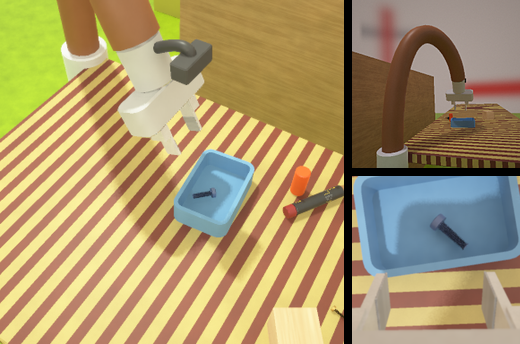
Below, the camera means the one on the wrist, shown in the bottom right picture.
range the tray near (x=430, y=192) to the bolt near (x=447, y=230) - 4.0 centimeters
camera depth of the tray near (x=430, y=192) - 22.4 centimeters
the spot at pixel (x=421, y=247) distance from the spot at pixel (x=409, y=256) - 1.3 centimeters
